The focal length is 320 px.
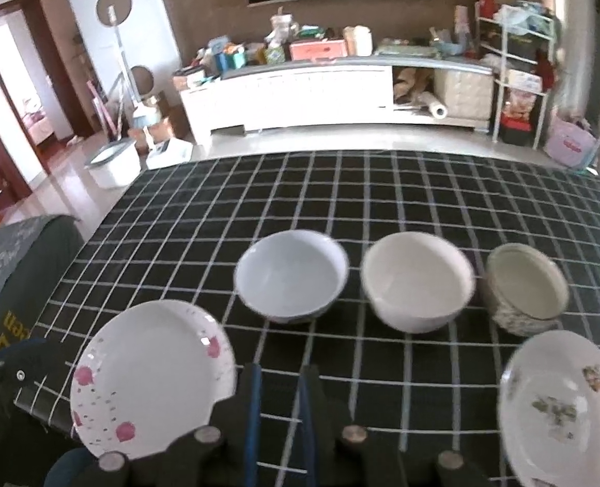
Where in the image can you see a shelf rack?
(516, 75)

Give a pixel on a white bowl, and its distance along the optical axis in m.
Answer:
[417, 279], 0.330 m

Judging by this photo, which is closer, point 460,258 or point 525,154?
point 460,258

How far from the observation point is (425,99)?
1631 mm

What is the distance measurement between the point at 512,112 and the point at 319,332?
1843mm

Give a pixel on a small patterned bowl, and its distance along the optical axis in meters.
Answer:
(526, 287), 0.274 meters

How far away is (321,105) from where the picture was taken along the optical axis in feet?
5.367

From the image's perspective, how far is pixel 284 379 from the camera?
28.8cm

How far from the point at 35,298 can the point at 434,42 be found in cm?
211.7

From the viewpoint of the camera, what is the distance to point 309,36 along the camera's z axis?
1412mm

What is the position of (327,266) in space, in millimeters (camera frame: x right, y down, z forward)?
(30, 25, 343)

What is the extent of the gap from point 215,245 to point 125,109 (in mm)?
2062

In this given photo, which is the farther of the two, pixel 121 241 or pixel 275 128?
pixel 275 128

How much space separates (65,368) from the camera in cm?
31.4

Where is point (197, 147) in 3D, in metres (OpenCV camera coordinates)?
(-0.619, -0.614, 1.823)

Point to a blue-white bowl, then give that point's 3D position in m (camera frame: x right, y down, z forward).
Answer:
[291,282], at (-0.010, 0.044, 0.359)

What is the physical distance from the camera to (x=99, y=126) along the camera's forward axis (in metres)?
2.787

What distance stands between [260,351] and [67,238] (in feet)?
2.381

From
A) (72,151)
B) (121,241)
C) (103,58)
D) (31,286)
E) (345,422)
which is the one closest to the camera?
(345,422)

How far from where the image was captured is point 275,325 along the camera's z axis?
1.102ft

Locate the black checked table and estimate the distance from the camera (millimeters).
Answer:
[433, 189], 487 millimeters

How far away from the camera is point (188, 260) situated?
17.06 inches
